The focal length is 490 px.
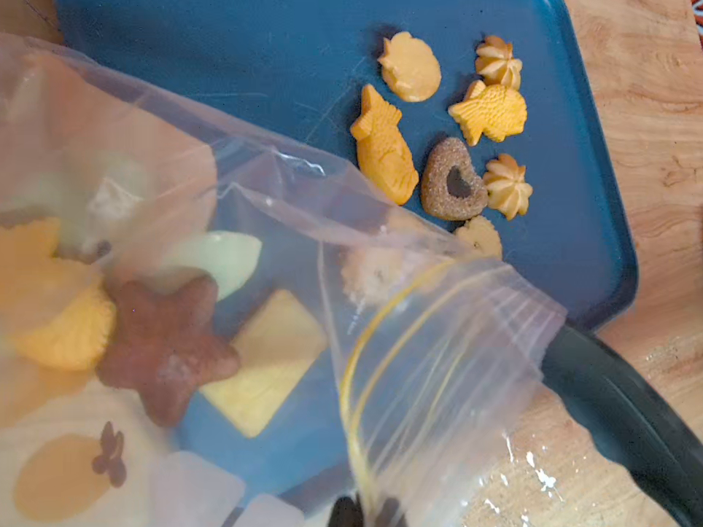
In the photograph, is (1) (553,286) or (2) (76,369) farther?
(1) (553,286)

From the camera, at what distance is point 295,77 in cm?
26.1

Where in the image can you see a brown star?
[165, 352]

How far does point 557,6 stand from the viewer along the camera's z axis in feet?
1.330

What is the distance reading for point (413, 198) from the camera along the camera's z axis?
0.289 m

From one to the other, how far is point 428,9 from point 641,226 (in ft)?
0.917

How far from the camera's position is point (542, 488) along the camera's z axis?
1.060 feet

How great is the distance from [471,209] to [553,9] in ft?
0.730

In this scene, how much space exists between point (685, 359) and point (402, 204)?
350mm

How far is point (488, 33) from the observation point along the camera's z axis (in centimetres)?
35.6

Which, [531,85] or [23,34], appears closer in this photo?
[23,34]

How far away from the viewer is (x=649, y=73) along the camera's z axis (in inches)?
19.70

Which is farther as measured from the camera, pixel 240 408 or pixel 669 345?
pixel 669 345

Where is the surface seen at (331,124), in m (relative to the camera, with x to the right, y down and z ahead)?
(-0.010, -0.072, 0.268)

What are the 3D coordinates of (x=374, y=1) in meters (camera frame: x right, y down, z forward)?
(0.015, -0.153, 0.299)

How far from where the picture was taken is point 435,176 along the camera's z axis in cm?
29.0

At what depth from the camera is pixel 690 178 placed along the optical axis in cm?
51.6

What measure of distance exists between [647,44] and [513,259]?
35.1 centimetres
